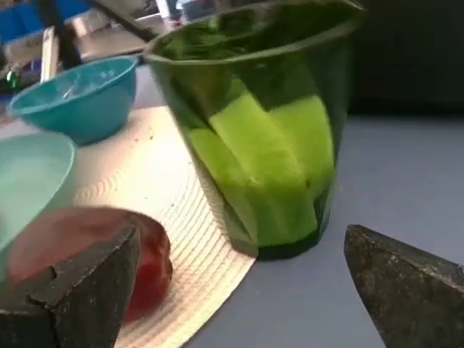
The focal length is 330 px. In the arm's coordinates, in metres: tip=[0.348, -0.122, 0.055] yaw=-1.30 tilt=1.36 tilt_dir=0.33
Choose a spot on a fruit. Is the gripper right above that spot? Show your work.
Fruit: pixel (152, 263)
Spot straight below the gripper: (271, 341)
Offset right in the image ≈ -0.046 m
Offset up in the image ≈ 0.025 m
Image right, in the arm's axes = (cos(yaw), sin(yaw)) = (cos(-1.30), sin(-1.30)) = (0.267, -0.964)
Image up, in the arm's axes = (-sin(yaw), cos(yaw)) = (0.964, 0.267)
Move = offset right × image right + offset up × image up = -0.046 × (0.267, -0.964) + 0.025 × (0.964, 0.267) = (0.012, 0.051) m
Target = tip + move = (0.348, -0.122) + (0.012, 0.051) = (0.360, -0.071) m
Distance to move = √(0.012² + 0.051²) = 0.052 m
Lined up (within 0.02 m)? 0.052 ≥ 0.02, so no
